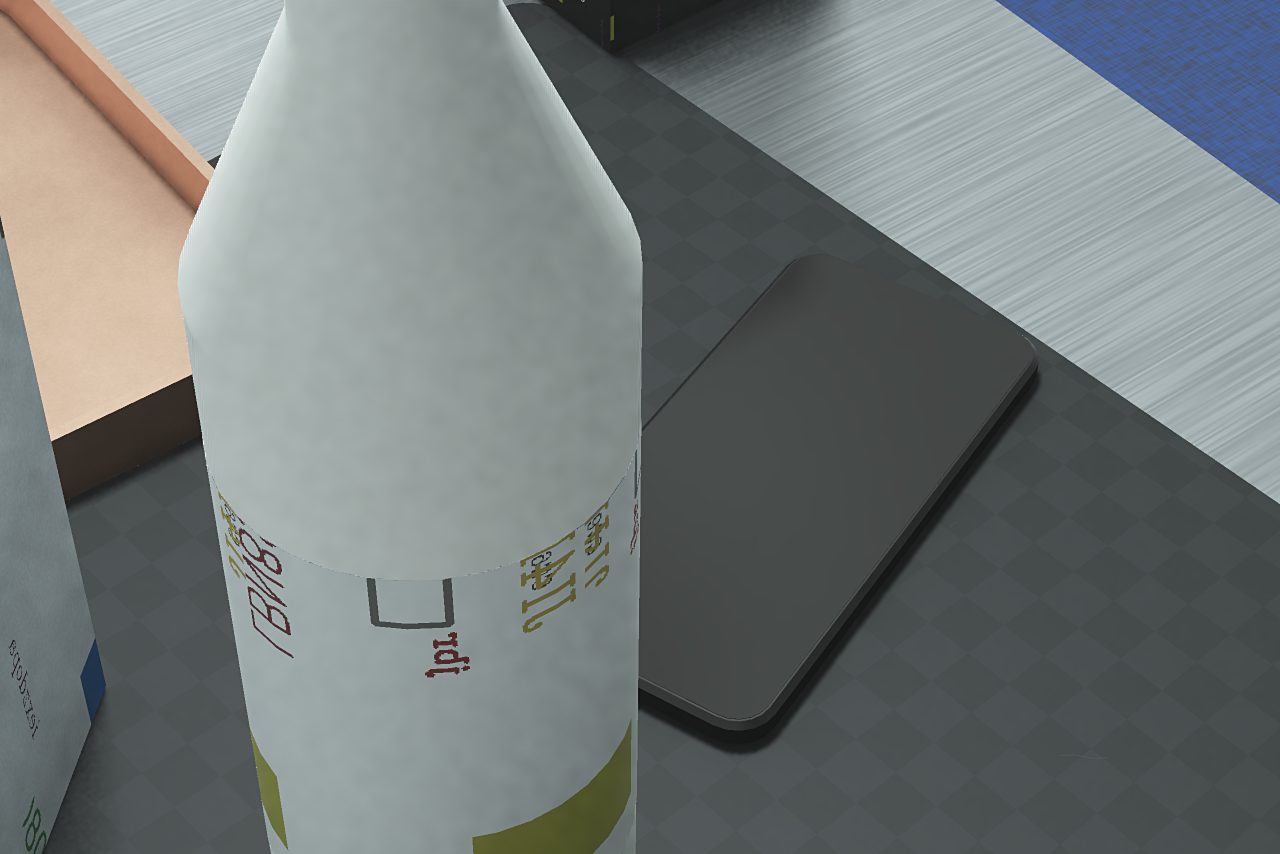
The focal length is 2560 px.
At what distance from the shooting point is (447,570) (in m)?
0.418

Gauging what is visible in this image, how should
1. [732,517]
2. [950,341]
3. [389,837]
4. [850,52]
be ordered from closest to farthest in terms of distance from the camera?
[389,837] < [732,517] < [950,341] < [850,52]

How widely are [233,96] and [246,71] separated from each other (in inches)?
0.48

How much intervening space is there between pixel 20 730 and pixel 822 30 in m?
0.352

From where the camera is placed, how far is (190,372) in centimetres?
63.6

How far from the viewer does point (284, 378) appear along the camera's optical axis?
0.394m

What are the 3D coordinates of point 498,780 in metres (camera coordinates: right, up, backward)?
(-0.026, -0.064, -0.462)

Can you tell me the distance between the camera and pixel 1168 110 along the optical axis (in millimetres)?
1733

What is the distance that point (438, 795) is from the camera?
0.461 meters

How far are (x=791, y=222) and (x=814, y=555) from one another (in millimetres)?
130

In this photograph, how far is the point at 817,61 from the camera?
761 millimetres

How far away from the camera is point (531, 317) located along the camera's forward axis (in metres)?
0.394

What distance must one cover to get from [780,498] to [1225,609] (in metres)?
0.110

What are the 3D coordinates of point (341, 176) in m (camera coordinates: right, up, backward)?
(-0.044, 0.037, -0.379)

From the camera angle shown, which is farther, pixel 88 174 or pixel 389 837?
pixel 88 174

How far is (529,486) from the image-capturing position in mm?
411

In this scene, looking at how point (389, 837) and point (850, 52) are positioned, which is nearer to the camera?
point (389, 837)

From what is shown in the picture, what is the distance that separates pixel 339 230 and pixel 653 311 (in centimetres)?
30.5

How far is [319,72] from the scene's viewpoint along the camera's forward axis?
37.5 cm

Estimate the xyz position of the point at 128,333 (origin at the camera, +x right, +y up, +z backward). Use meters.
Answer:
(-0.134, 0.025, -0.672)

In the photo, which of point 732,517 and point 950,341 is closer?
point 732,517

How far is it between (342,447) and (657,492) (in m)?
0.234

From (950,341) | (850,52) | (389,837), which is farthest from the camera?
(850,52)
